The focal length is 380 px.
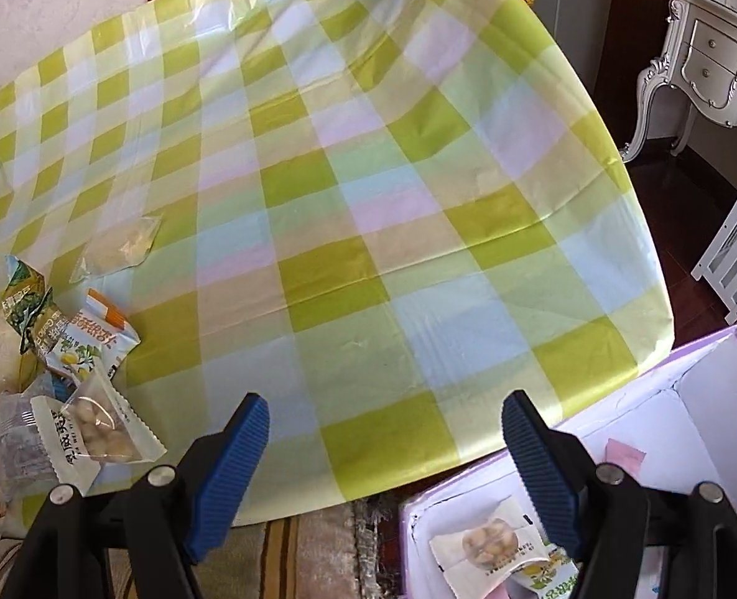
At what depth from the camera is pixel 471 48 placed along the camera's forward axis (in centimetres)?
24.7

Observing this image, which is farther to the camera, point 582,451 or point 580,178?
point 580,178

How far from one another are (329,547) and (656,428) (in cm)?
30.6

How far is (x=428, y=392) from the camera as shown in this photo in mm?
179

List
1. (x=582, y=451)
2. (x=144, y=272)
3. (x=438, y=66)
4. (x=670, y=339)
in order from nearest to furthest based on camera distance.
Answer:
1. (x=582, y=451)
2. (x=670, y=339)
3. (x=144, y=272)
4. (x=438, y=66)

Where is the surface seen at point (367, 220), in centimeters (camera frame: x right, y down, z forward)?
(-0.1, -5.2, 25.0)

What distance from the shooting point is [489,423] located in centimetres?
16.7

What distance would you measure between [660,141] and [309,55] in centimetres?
165.2

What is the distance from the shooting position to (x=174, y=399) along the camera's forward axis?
190mm

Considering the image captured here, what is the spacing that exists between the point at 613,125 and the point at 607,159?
151.1 cm

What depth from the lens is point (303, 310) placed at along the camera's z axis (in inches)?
8.44

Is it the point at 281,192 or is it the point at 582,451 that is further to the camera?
the point at 281,192

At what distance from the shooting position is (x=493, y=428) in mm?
166

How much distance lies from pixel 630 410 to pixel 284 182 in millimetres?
361

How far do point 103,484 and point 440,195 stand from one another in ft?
0.94

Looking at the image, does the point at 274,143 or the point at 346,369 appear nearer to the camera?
the point at 346,369

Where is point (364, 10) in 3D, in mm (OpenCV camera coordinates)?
(-9, -334, 352)

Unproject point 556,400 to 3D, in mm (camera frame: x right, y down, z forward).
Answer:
(92, 50, 169)

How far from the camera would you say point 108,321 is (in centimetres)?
19.8

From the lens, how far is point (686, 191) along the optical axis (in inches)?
44.53

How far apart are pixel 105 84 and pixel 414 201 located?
517mm

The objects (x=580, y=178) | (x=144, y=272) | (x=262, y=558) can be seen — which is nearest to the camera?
(x=262, y=558)

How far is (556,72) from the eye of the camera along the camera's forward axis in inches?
7.98
